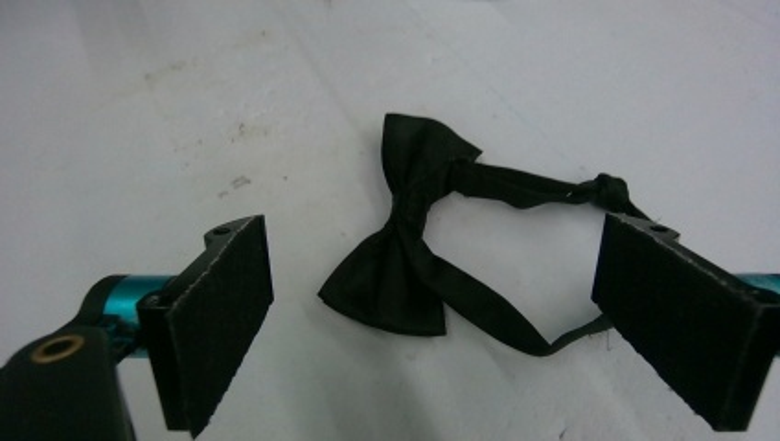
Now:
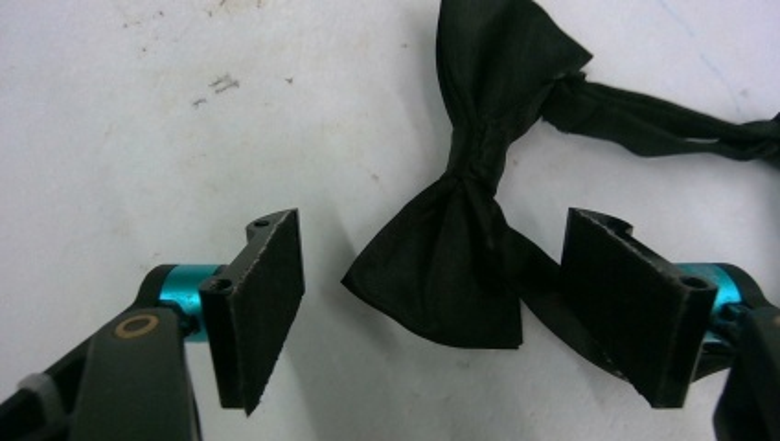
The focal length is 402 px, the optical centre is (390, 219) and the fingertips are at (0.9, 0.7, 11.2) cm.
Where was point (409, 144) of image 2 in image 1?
[367, 212]
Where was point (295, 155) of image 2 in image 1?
[287, 223]
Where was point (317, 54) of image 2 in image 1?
[304, 160]
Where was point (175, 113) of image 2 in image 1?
[206, 201]
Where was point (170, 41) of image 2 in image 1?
[204, 158]
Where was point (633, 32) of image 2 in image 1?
[508, 136]
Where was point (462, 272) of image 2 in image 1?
[399, 283]
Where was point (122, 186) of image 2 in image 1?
[164, 251]
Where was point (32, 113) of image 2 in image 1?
[105, 207]
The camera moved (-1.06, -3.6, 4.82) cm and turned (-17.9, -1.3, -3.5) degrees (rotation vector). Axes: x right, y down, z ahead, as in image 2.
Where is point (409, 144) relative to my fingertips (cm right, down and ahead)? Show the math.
Match in image 1: (367, 212)
Lens distortion: small
With the camera's turn undone = (367, 212) rotated by (17.9, 1.3, 3.5) degrees = (380, 80)
Shift in y = 80 − 144 = -64 px
Pixels from centre = 80 − 219 = -139 px
Depth = (focal length × move down − pixels from centre × move ahead) / shift = (402 × (-3.6) − (-139) × 4.82) / (-64) = (-1447.2 − (-669.98)) / (-64) = -777.22 / (-64) = 12.1 cm
Right of the camera = (x − centre x) × depth / focal length = (409 − 390) × 12.1 / 402 = 0.6 cm
Down from the camera = (y − centre y) × depth / focal length = (144 − 219) × 12.1 / 402 = -2.3 cm
Offset = (right, down, depth) − fingertips = (0.6, -2.3, 12.1) − (0.9, 0.7, 11.2) = (-0.3, -3.0, 0.9) cm
Between the fingers? no
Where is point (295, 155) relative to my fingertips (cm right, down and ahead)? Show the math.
Match in image 1: (287, 223)
Lens distortion: small
With the camera's turn undone = (287, 223) rotated by (17.9, 1.3, 3.5) degrees = (296, 87)
Shift in y = 87 − 155 = -68 px
Pixels from centre = 87 − 219 = -132 px
Depth = (focal length × move down − pixels from centre × move ahead) / shift = (402 × (-3.6) − (-132) × 4.82) / (-68) = (-1447.2 − (-636.24)) / (-68) = -810.96 / (-68) = 11.9 cm
Right of the camera = (x − centre x) × depth / focal length = (295 − 390) × 11.9 / 402 = -2.8 cm
Down from the camera = (y − centre y) × depth / focal length = (155 − 219) × 11.9 / 402 = -1.9 cm
Offset = (right, down, depth) − fingertips = (-2.8, -1.9, 11.9) − (0.9, 0.7, 11.2) = (-3.7, -2.6, 0.7) cm
Between the fingers? no
